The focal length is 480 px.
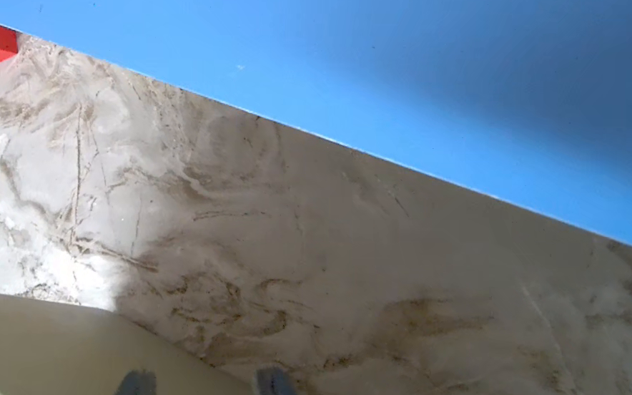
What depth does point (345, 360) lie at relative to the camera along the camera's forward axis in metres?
0.323

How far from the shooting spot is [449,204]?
1.002ft

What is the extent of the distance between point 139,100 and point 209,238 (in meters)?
0.113

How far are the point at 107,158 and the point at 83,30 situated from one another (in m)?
0.178

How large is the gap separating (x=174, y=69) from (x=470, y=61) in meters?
0.107

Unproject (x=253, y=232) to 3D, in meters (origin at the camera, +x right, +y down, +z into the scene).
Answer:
(-0.044, 0.021, 0.331)

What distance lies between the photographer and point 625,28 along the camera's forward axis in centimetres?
15.6

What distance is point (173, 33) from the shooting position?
184mm

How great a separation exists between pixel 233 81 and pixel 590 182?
11.5 centimetres

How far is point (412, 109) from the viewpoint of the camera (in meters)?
0.169

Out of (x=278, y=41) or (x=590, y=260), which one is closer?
(x=278, y=41)

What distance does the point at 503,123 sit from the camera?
0.539ft

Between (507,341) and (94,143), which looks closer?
(507,341)

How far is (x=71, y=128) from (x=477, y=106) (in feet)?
1.039

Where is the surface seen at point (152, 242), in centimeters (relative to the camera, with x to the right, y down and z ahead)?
(-12.2, 3.2, 34.8)

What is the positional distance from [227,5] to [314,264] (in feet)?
0.601

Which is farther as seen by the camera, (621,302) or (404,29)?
(621,302)

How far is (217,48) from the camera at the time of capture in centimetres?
18.1

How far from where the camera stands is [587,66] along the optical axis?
0.159 m

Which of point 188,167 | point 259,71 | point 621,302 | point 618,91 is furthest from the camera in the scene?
point 188,167

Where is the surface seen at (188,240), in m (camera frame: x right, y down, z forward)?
(-0.093, 0.028, 0.341)

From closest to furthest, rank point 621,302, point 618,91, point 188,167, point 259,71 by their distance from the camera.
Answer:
1. point 618,91
2. point 259,71
3. point 621,302
4. point 188,167

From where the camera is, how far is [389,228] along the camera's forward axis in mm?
313
